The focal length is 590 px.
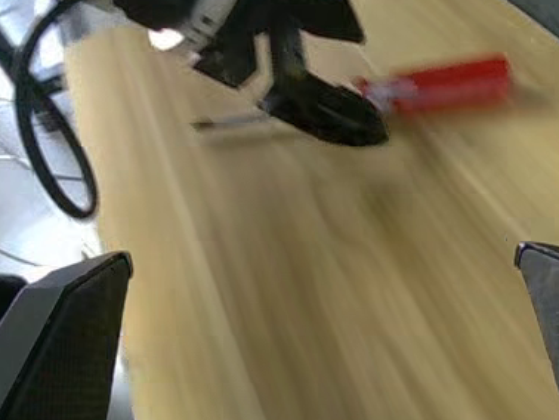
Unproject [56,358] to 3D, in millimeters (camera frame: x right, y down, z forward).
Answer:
(-28, 19, 73)

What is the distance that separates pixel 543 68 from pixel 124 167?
0.25m

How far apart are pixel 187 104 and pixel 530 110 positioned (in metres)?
0.21

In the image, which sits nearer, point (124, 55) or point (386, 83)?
point (386, 83)

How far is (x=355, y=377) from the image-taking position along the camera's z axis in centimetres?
25.0

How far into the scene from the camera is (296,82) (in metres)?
0.26

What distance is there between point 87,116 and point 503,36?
10.83 inches

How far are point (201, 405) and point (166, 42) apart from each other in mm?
161

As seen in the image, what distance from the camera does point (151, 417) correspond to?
10.28 inches

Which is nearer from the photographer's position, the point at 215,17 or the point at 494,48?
the point at 215,17

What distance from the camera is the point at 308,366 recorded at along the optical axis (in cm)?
25.8

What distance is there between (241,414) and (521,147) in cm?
19.5

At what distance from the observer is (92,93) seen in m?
0.42

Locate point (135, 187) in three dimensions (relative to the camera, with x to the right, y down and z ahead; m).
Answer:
(-0.087, -0.014, 0.350)

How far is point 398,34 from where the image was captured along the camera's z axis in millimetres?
384

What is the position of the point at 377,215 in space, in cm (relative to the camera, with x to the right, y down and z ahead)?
(5.0, 0.3, 29.9)

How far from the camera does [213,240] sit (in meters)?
0.31

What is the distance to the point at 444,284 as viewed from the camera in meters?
0.27

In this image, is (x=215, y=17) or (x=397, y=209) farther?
(x=397, y=209)

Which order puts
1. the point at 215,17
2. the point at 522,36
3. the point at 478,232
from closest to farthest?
the point at 215,17, the point at 478,232, the point at 522,36

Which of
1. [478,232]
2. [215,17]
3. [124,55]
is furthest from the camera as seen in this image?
[124,55]

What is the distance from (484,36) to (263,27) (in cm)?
17.0

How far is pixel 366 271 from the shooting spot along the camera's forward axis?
0.28 metres
